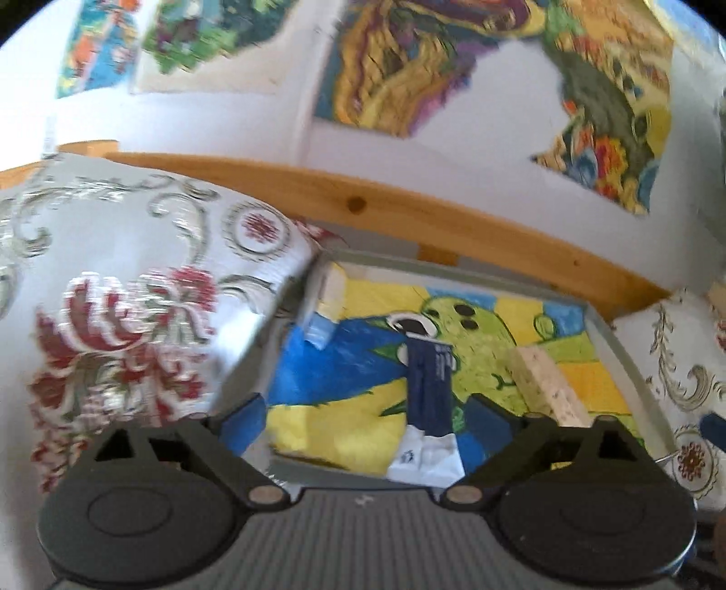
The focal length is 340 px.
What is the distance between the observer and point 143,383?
0.18 metres

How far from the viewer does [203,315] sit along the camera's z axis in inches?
8.52

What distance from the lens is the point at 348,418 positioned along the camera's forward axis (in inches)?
9.07

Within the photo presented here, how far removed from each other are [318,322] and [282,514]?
240mm

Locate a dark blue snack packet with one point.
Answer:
(428, 390)

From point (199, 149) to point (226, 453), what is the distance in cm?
46.3

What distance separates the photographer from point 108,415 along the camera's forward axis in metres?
0.16

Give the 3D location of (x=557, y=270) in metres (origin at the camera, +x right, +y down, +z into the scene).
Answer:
(0.245, -0.056, 0.376)

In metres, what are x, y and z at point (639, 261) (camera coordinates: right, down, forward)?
(0.464, -0.090, 0.425)

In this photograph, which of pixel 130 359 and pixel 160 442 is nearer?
pixel 160 442

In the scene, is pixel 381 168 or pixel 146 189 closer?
pixel 146 189

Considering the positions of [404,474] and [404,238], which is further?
[404,238]

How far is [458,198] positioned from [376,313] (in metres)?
0.20

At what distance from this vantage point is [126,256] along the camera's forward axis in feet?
0.66

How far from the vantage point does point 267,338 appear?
269mm

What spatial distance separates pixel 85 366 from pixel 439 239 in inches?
14.26

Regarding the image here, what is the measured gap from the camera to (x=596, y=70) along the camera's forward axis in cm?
29.9

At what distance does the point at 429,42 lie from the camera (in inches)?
12.57
